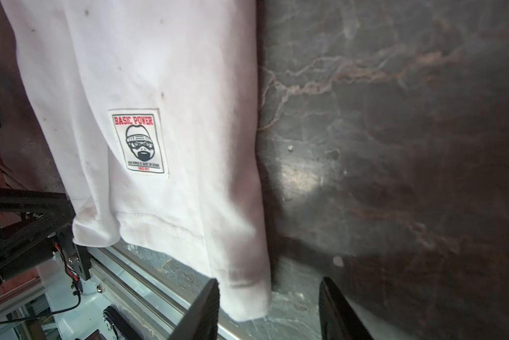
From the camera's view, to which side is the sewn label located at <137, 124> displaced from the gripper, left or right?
Left.

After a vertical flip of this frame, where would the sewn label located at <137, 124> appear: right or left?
Left.

